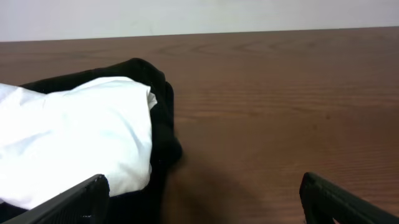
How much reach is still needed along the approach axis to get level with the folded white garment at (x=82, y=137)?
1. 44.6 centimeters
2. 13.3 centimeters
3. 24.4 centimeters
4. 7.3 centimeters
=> 4. 7.3 centimeters
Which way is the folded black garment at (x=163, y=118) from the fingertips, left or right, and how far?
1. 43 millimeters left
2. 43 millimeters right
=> 1. 43 millimeters left
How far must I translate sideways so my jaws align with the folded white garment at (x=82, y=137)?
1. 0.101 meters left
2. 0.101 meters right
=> 1. 0.101 meters left
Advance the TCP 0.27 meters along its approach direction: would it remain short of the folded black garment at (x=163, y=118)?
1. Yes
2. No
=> 2. No
